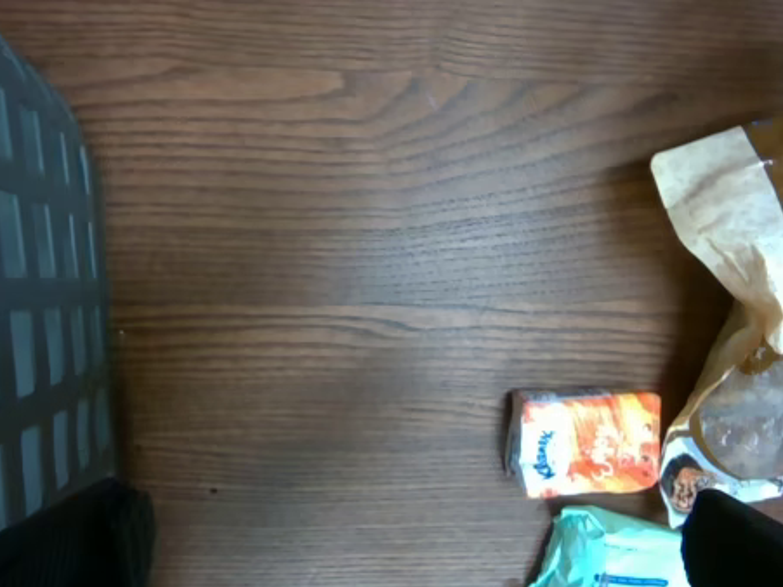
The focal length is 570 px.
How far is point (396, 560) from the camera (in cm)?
31.0
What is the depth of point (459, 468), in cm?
31.1
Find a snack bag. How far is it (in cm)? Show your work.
Position in the image: (582, 433)
Edges: (507, 443), (658, 443)
Size in pixels = 658 - 507 = 151 px
True size: about 7.9 cm
Distance from the camera = focal length * true size / size in pixels = 570 * 7.9 / 151 = 29.8 cm
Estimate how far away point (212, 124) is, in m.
0.29
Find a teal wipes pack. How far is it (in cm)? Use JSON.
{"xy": [610, 582], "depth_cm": 29.4}
